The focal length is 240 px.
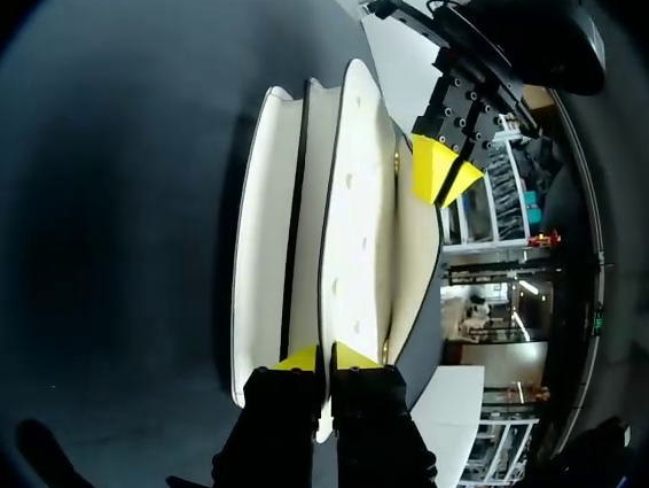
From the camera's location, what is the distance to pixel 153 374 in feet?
0.27

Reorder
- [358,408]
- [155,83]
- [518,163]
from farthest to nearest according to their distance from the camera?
[518,163], [155,83], [358,408]

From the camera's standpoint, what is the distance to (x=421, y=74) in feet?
1.14

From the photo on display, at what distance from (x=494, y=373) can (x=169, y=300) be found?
4428mm

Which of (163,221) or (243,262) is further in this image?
(243,262)

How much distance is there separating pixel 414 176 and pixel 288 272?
98 mm

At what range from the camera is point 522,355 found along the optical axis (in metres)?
2.57

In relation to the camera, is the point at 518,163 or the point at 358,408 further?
the point at 518,163

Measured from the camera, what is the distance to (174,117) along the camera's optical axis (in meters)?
0.10

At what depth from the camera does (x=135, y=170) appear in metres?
0.09

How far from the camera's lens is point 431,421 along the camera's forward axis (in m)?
0.32

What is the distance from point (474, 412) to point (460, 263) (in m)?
2.40

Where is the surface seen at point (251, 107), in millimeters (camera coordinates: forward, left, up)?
(153, 53, 101)

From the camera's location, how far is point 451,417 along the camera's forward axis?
320 mm

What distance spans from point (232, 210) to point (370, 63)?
0.46 m

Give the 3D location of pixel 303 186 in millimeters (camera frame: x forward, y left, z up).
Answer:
(120, 11, 29)

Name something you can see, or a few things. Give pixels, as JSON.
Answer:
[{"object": "bag", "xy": [346, 222]}]

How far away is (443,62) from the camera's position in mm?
108
